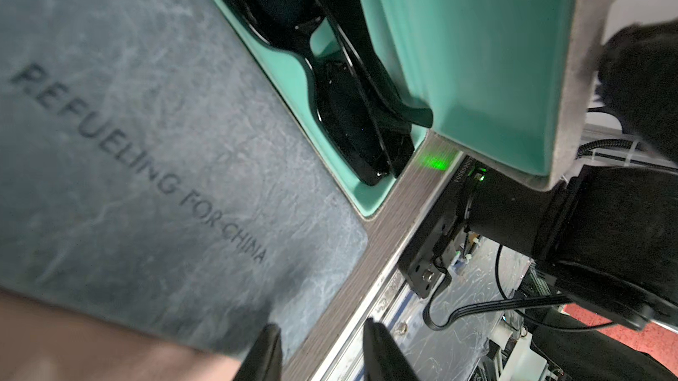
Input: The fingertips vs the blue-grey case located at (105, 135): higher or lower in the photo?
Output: lower
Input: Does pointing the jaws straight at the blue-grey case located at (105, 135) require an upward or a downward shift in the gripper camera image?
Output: up
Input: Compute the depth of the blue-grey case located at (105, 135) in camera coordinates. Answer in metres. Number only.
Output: 0.052
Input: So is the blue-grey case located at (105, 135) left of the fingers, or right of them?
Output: left
